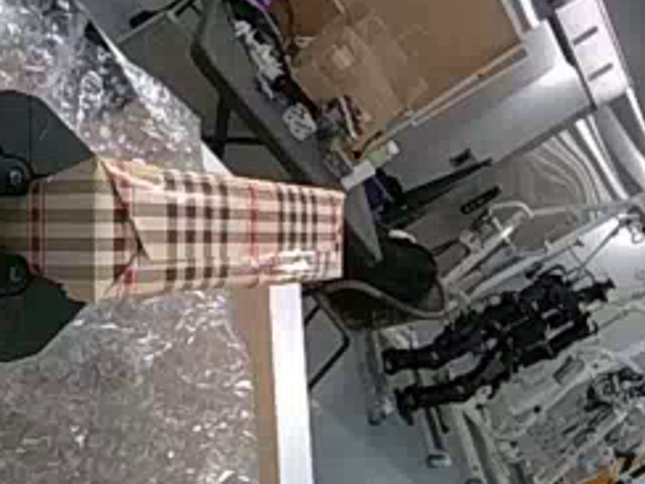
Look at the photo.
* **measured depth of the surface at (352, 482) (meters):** 2.54
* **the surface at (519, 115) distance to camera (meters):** 5.58
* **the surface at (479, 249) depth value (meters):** 3.70
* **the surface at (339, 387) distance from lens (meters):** 2.92
